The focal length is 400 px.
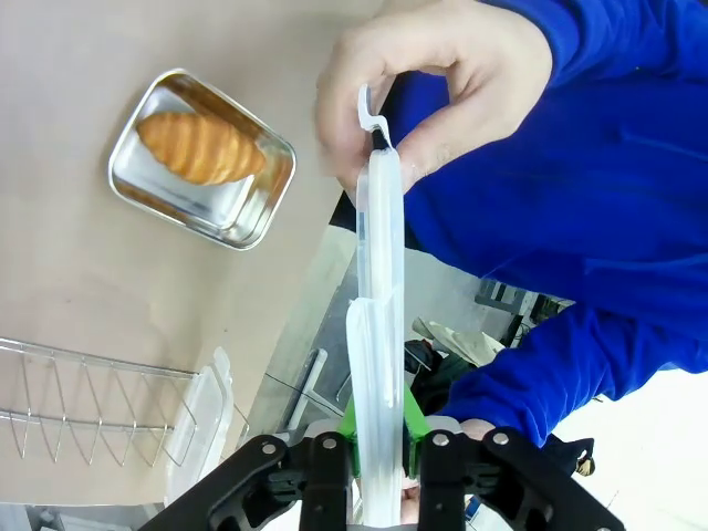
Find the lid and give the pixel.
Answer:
[376,254]

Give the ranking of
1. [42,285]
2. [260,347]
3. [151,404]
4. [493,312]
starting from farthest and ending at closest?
[493,312], [260,347], [151,404], [42,285]

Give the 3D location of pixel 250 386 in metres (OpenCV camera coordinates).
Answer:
(-0.152, 0.160, 0.559)

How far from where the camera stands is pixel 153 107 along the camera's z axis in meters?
0.336

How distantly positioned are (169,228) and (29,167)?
16.8 cm

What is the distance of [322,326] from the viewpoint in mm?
1973

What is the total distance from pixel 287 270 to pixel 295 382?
60.18 inches

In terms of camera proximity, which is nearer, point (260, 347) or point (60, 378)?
point (60, 378)

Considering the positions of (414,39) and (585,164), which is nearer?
(414,39)

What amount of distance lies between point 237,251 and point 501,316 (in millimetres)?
3825

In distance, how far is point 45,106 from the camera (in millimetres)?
259

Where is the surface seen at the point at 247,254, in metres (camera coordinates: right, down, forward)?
(-0.132, -0.027, 0.484)

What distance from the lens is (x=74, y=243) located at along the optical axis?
0.323 metres

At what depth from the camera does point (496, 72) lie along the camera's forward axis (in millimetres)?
172

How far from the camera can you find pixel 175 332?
1.448 ft

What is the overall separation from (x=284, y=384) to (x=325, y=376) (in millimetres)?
280

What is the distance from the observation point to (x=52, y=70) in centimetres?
25.0

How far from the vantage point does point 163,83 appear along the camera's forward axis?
319mm
